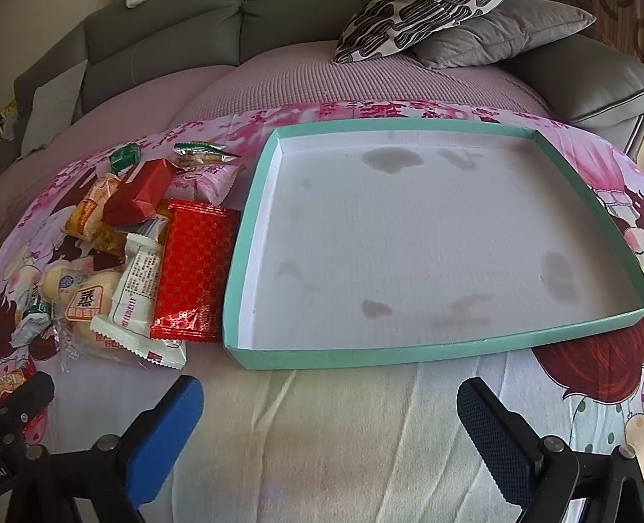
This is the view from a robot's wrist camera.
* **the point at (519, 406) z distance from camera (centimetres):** 12.9
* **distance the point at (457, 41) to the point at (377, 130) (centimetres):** 35.4
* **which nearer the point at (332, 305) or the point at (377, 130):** point at (332, 305)
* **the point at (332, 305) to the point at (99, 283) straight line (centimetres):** 16.4
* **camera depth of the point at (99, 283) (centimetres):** 17.2
